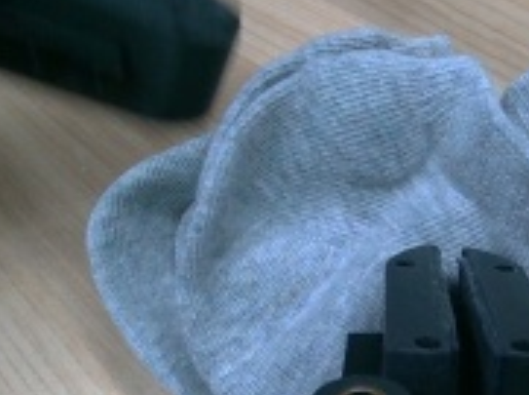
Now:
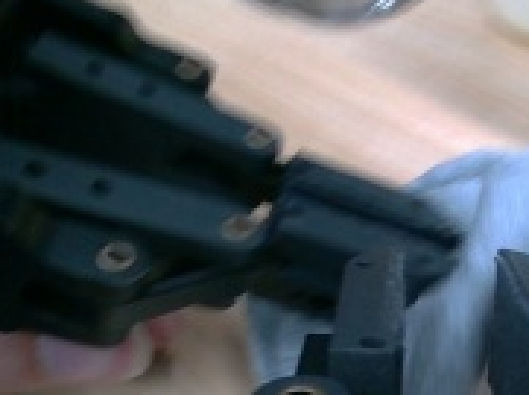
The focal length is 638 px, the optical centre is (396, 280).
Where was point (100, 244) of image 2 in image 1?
moved
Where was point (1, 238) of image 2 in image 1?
moved
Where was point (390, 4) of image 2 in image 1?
out of view
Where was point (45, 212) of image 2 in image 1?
moved
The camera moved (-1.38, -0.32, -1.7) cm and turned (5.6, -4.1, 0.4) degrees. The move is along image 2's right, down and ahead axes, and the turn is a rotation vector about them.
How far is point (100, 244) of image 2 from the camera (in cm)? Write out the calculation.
In image 1: it moved, so can't triangulate
Depth ~ 10.0 cm
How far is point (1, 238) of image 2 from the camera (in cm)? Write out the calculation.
In image 1: it moved, so can't triangulate
Depth ~ 9.4 cm
